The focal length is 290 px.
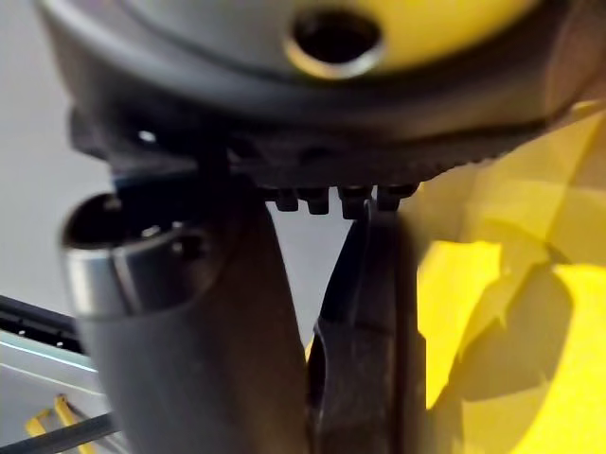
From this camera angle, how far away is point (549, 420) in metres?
0.085

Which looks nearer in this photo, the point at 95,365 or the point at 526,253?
the point at 95,365

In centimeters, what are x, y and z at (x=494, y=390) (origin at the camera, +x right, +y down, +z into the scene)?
(6.8, 5.8, 10.4)

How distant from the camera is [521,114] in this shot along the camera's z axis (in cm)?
5.9

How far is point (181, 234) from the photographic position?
52 mm

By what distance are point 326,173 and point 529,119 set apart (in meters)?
0.045

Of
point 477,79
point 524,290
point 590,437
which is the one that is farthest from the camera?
point 524,290

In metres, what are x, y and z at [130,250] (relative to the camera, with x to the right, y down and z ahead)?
(-0.030, 0.003, 0.048)

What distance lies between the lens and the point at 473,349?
0.117 m

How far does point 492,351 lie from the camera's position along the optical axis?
10.9 centimetres

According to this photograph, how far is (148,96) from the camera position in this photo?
5.1cm

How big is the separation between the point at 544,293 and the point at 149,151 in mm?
124

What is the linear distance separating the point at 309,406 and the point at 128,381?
0.178 feet

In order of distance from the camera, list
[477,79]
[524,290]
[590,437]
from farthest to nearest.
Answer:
[524,290], [590,437], [477,79]

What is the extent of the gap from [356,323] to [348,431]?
0.123ft

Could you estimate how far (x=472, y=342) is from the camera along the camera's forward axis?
118 millimetres

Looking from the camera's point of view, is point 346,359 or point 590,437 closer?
point 590,437

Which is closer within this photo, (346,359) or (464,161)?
(464,161)

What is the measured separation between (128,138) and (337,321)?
9.1cm

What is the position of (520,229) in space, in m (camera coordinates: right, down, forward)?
(0.084, -0.001, 0.113)

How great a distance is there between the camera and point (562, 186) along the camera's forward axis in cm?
10.3

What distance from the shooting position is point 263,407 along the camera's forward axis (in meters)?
0.067

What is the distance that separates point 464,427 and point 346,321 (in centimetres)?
6.0
